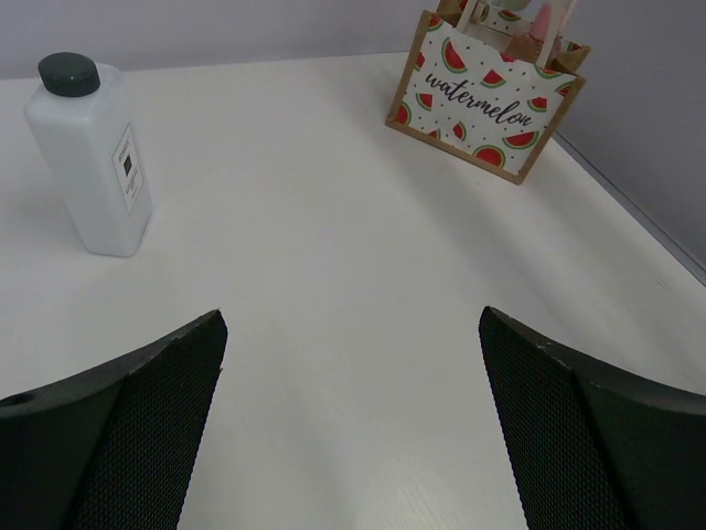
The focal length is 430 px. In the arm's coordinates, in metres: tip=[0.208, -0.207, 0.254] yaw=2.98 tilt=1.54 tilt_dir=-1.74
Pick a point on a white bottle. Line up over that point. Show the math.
White bottle: at (77, 115)
Spot straight below the gripper: (291, 472)
Gap right in the image ≈ -0.170 m
Gap up in the image ≈ 0.175 m
Image right, in the arm's axes = (cos(yaw), sin(yaw)) = (cos(2.98), sin(2.98)) = (-0.987, 0.161)
Image up, in the arm's axes = (-sin(yaw), cos(yaw)) = (-0.161, -0.987)
Move = gap right * image right + gap up * image up = -0.170 * (-0.987, 0.161) + 0.175 * (-0.161, -0.987) = (0.140, -0.200) m
Target = tip + move = (0.208, -0.207) + (0.140, -0.200) = (0.348, -0.407) m
Length of the move = sqrt(0.140^2 + (-0.200)^2) = 0.244 m
Lined up before moving (within 0.02 m)? 0.244 >= 0.02, so no
